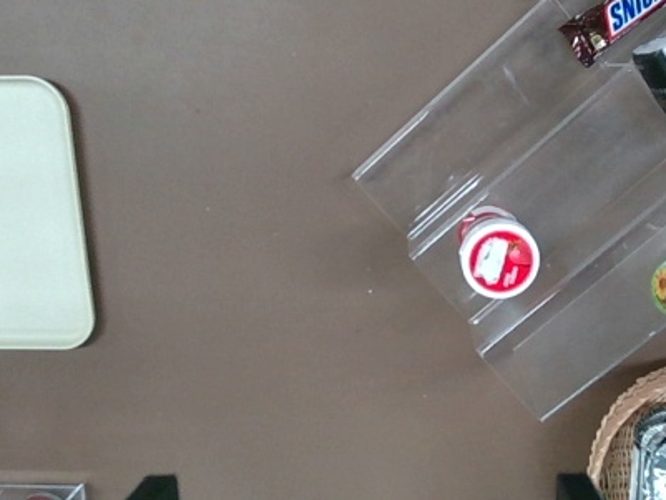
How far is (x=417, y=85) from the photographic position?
1.851ft

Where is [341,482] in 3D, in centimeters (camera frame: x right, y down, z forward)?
(0.9, 23.5, 67.0)

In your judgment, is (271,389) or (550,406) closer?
(550,406)

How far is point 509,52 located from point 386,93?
0.110m

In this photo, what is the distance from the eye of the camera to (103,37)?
1.960 ft

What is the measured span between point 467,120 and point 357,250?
0.153 metres

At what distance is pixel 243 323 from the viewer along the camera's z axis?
2.105ft

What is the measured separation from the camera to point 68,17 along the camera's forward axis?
0.598 m

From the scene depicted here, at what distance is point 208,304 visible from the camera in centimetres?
64.2

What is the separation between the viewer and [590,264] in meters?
0.565

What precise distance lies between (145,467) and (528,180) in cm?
49.1

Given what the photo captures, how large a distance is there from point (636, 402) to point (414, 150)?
0.303m

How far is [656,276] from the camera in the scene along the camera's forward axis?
449 millimetres

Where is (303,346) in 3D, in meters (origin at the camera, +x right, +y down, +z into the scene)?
(-0.028, 0.092, 0.639)

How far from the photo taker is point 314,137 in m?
0.589

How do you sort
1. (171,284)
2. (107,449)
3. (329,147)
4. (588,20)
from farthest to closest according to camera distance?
1. (107,449)
2. (171,284)
3. (329,147)
4. (588,20)

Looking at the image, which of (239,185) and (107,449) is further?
(107,449)

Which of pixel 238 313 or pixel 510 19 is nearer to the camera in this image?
pixel 510 19

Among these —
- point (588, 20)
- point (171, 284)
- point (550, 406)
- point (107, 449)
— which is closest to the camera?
point (588, 20)

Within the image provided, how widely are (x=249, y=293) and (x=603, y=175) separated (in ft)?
1.122

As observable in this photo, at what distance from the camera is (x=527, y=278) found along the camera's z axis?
40.3 centimetres

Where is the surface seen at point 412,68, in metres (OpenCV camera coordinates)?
(0.068, -0.156, 0.561)

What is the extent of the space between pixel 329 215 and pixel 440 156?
0.113 m
